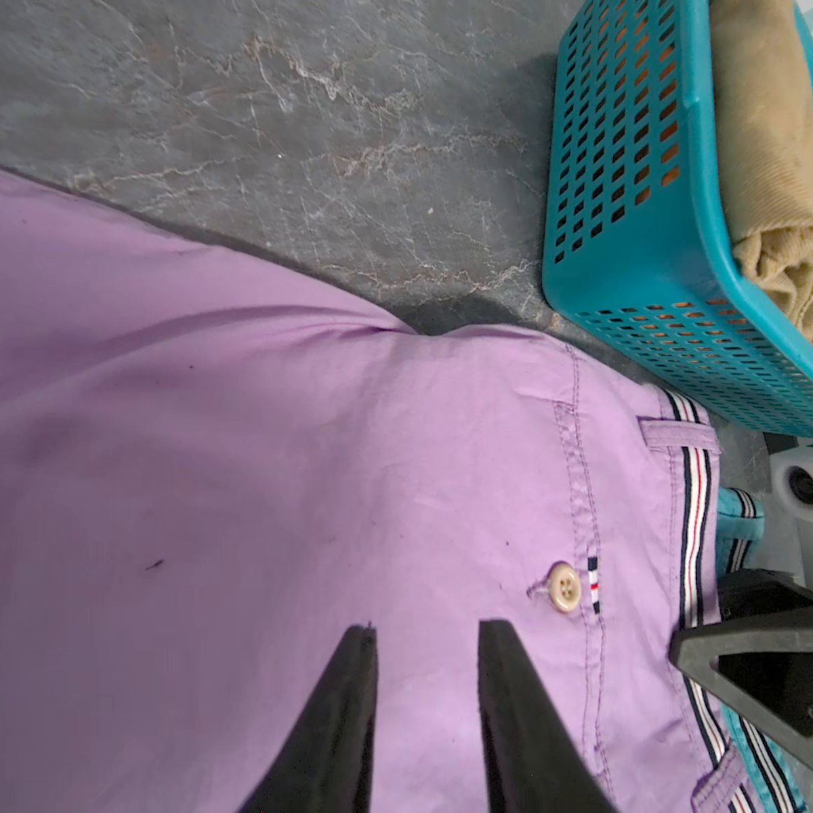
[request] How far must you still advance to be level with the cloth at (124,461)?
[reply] 1.9 in
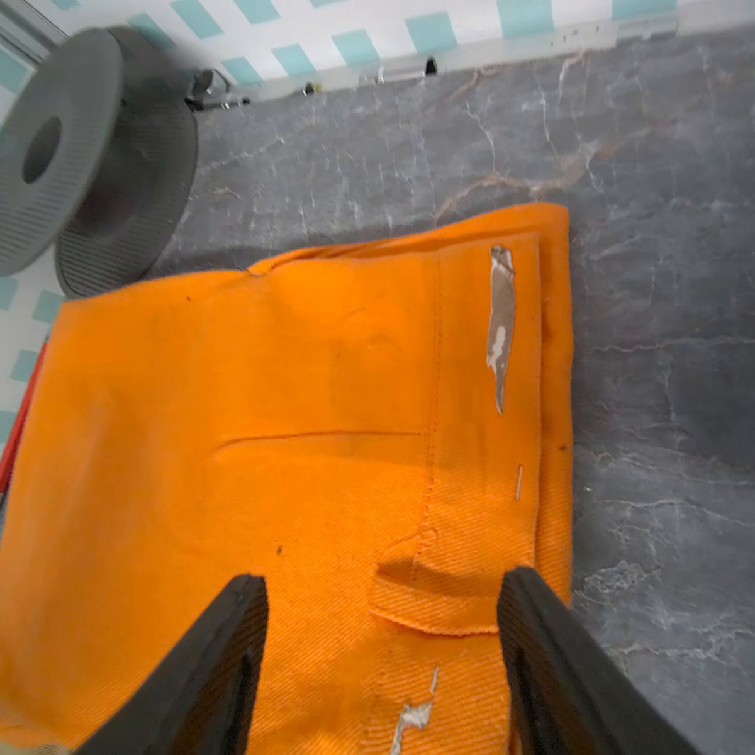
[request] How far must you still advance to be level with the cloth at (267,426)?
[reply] 4.3 in
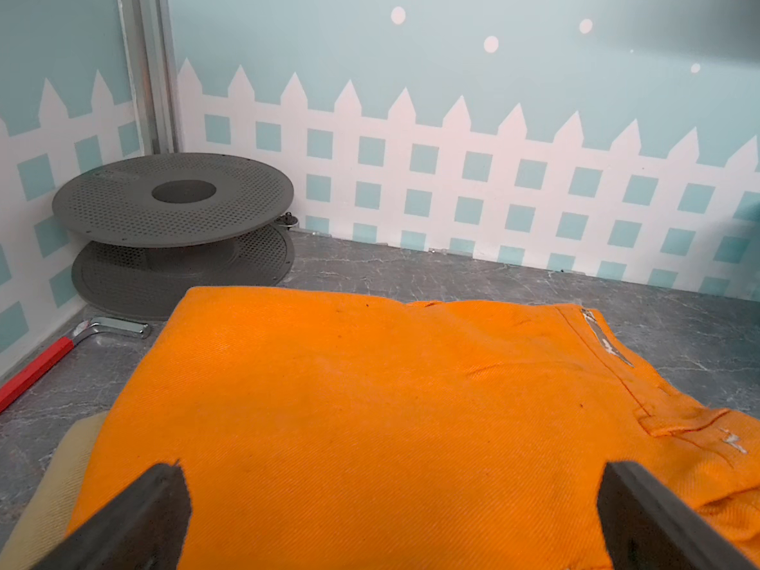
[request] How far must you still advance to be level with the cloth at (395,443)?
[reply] 3.4 in
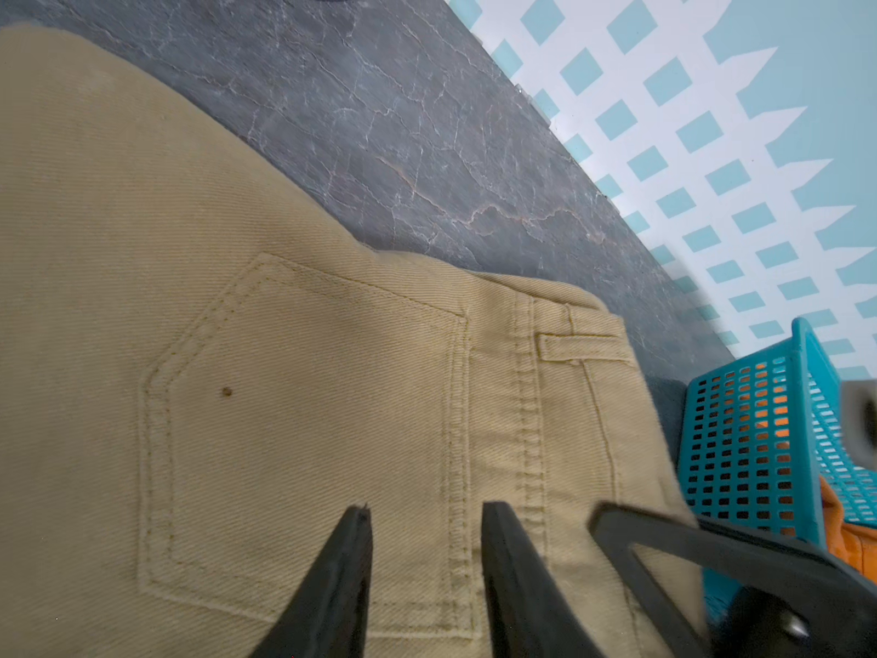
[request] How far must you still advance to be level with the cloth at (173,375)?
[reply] 2.1 in
